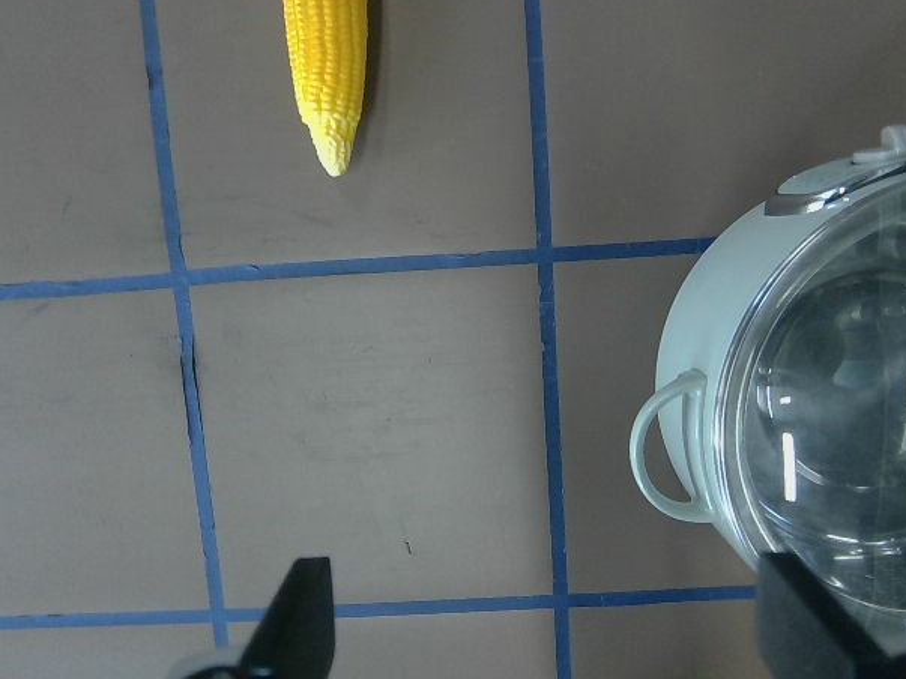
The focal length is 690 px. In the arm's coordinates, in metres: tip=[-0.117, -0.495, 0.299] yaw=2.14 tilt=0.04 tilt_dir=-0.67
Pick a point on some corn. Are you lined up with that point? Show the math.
Corn: at (329, 50)
Spot straight below the gripper: (520, 355)
Offset right in the picture ≈ -0.108 m
Offset up in the picture ≈ 0.183 m
Picture right, in the arm's axes = (cos(yaw), sin(yaw)) = (cos(2.14), sin(2.14)) = (-0.539, 0.842)
Picture up, in the arm's axes = (-sin(yaw), cos(yaw)) = (-0.842, -0.539)
Move = offset right × picture right + offset up × picture up = -0.108 × (-0.539, 0.842) + 0.183 × (-0.842, -0.539) = (-0.096, -0.190) m
Target = tip + move = (-0.117, -0.495) + (-0.096, -0.190) = (-0.213, -0.685) m
Distance to move = √((-0.096)² + (-0.190)²) = 0.213 m
Lined up (within 0.02 m)? 0.213 ≥ 0.02, so no
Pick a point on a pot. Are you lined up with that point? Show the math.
Pot: at (694, 392)
Spot straight below the gripper: (520, 355)
Offset right in the picture ≈ 0.082 m
Offset up in the picture ≈ 0.002 m
Picture right, in the arm's axes = (cos(yaw), sin(yaw)) = (cos(2.14), sin(2.14)) = (-0.539, 0.842)
Picture up, in the arm's axes = (-sin(yaw), cos(yaw)) = (-0.842, -0.539)
Move = offset right × picture right + offset up × picture up = 0.082 × (-0.539, 0.842) + 0.002 × (-0.842, -0.539) = (-0.046, 0.068) m
Target = tip + move = (-0.117, -0.495) + (-0.046, 0.068) = (-0.163, -0.427) m
Distance to move = √((-0.046)² + 0.068²) = 0.082 m
Lined up (within 0.02 m)? 0.082 ≥ 0.02, so no
